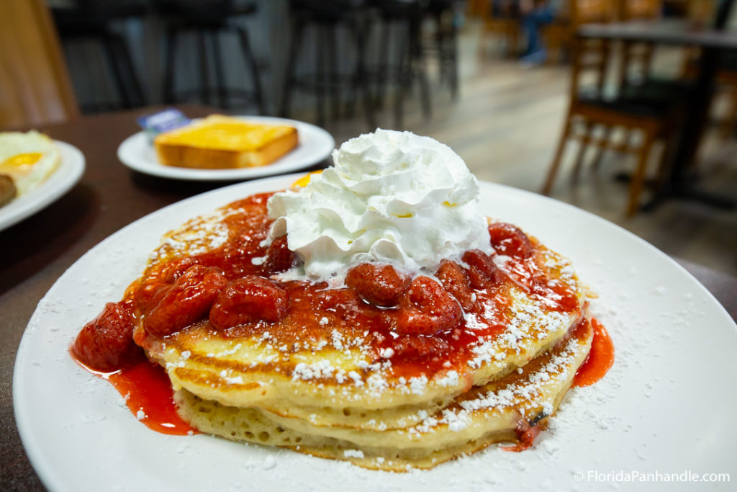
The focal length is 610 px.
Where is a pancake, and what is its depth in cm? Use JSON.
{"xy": [356, 314], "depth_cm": 22.7}
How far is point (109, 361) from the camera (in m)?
0.22
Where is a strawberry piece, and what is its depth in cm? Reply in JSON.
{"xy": [186, 300], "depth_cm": 22.3}
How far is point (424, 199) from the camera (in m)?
0.24
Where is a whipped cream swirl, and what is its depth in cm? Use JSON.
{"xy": [383, 207], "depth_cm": 24.3}
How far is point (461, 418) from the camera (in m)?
0.21
